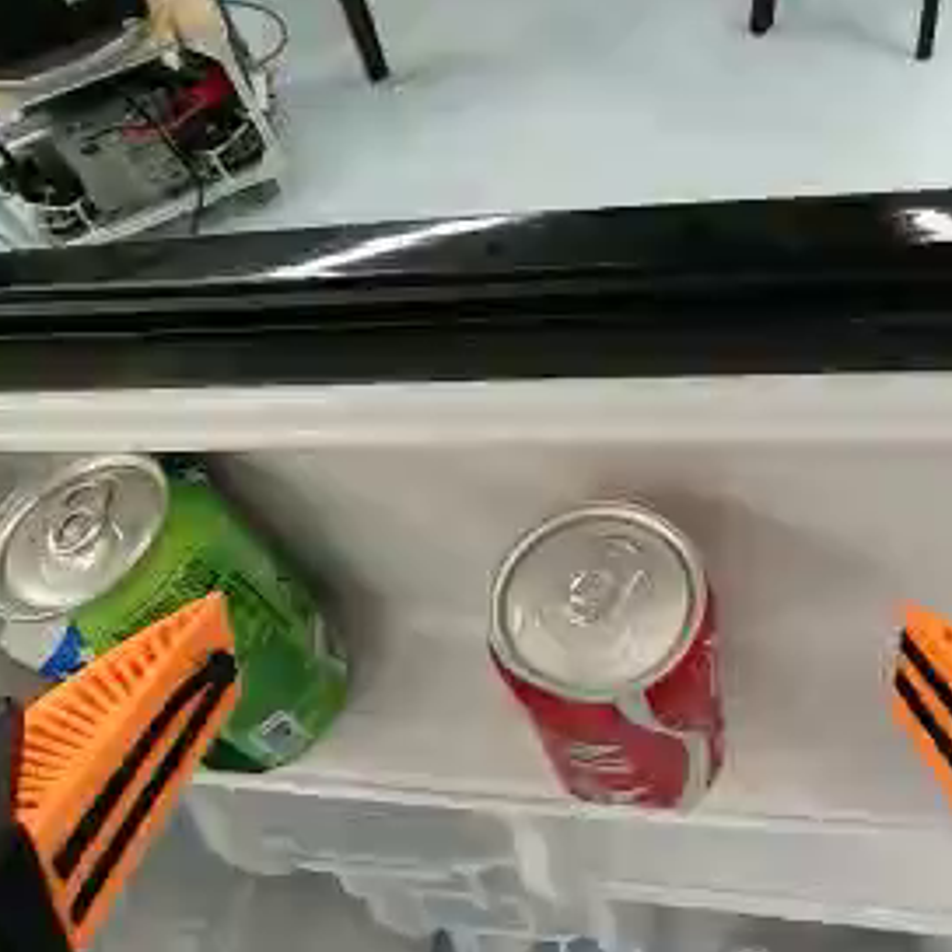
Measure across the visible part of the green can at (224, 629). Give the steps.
True size ≈ 12.2 cm
Opposite edges: (23, 490), (339, 709)
Size in the image = √((339 - 23)² + (709 - 490)²) = 384 px
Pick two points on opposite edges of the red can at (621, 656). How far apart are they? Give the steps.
True size ≈ 5.0 cm
Opposite edges: (500, 668), (712, 648)
Size in the image = √((712 - 500)² + (668 - 648)²) = 213 px
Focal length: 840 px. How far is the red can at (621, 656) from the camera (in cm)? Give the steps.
Depth = focal length · true size / size in the image = 840 · 5.0 / 213 = 19.7 cm
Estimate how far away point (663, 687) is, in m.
0.191
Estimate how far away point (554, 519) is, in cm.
21.9
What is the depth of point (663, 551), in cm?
20.8
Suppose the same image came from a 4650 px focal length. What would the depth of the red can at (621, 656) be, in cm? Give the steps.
Depth = focal length · true size / size in the image = 4650 · 5.0 / 213 = 109.2 cm
